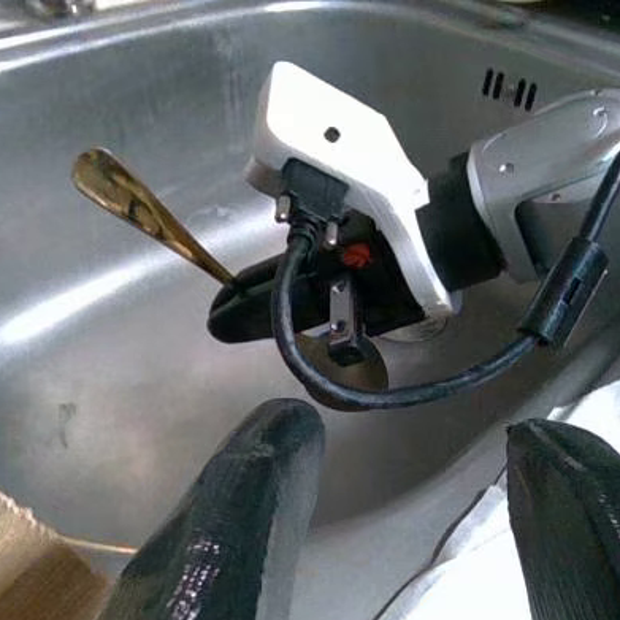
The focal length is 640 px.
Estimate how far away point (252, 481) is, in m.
0.07
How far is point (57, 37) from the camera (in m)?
0.39
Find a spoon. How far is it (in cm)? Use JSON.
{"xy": [146, 208], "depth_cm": 25.0}
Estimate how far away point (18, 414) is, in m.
0.39
